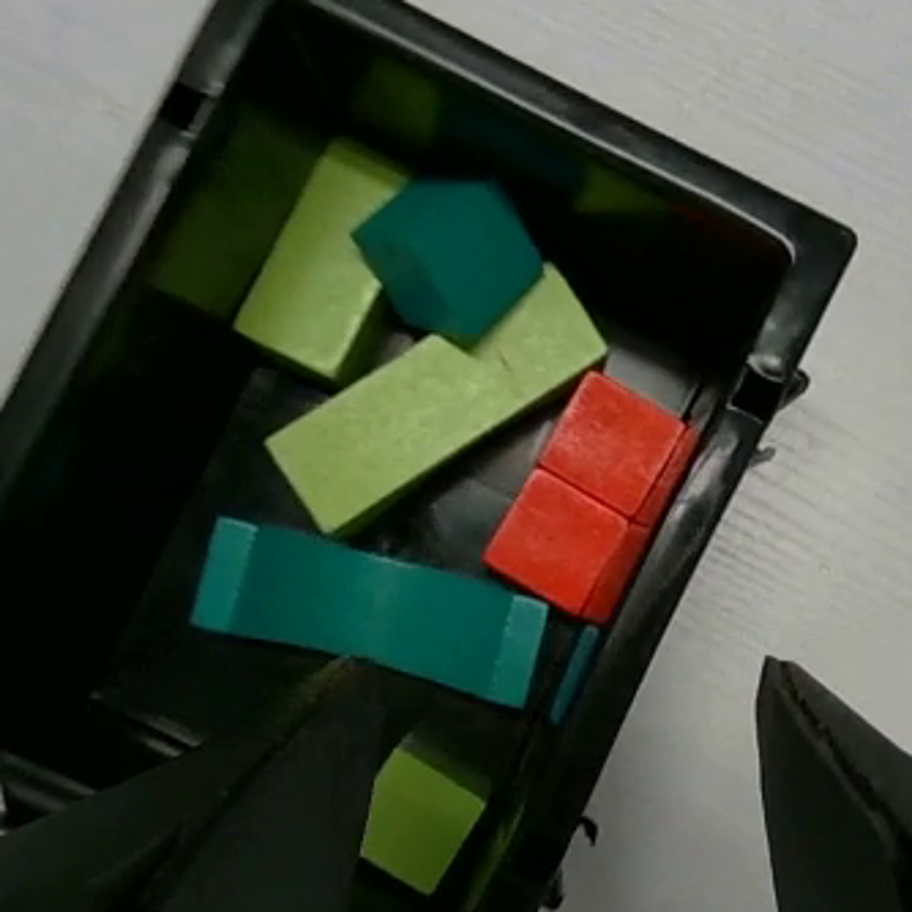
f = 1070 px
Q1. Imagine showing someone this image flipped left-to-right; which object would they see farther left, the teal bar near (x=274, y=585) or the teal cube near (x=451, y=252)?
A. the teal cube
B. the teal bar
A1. A.

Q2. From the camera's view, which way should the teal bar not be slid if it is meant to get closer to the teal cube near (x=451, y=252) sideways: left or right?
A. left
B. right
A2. A.

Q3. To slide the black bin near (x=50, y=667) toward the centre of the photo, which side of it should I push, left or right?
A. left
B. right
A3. A.

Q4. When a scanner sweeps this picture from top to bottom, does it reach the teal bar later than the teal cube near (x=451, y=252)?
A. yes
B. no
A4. A.

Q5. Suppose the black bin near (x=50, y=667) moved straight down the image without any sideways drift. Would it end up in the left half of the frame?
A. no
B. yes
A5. B.

